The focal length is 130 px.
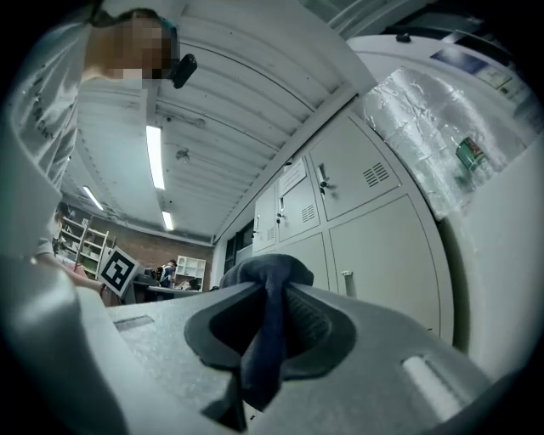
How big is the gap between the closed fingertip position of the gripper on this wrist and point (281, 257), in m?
0.02

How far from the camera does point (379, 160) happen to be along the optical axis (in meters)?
0.31

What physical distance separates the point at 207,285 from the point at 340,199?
5365 millimetres

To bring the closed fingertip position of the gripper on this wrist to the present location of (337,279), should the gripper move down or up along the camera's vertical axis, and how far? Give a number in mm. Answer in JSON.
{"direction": "down", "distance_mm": 135}

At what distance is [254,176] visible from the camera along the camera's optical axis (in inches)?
89.55

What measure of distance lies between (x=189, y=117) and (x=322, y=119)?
5.377 ft

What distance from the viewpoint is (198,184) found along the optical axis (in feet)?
7.88

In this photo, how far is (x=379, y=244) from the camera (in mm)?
276

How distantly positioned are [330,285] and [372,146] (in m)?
0.48

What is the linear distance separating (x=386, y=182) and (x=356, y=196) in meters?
0.10

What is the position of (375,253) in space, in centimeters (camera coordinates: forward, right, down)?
(27.9, 27.0, 9.3)

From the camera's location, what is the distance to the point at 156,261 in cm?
362.1

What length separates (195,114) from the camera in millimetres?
1216

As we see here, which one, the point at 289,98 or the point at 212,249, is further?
the point at 212,249

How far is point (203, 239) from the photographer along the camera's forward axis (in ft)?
15.99

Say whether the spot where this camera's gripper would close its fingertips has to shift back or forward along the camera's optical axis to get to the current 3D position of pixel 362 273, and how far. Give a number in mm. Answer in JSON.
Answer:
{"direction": "forward", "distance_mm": 186}

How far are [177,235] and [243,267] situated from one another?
5.63 m

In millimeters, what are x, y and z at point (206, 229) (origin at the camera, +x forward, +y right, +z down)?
(4515, -2460, 433)

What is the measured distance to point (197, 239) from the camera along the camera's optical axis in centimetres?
473.7

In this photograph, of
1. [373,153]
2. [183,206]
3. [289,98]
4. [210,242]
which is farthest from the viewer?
[210,242]

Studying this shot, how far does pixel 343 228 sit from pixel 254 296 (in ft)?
1.25

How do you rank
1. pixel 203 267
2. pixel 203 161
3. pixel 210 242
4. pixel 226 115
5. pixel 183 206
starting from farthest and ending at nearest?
pixel 210 242
pixel 203 267
pixel 183 206
pixel 203 161
pixel 226 115

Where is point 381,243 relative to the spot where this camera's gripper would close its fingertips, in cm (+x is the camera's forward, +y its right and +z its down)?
(16.6, 28.9, 1.2)

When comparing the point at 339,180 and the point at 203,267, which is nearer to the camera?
the point at 339,180

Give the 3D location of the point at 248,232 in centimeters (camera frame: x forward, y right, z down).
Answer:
(335.1, -63.2, 37.3)

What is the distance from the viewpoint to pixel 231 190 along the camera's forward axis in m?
2.62

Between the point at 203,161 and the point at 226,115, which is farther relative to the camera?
the point at 203,161
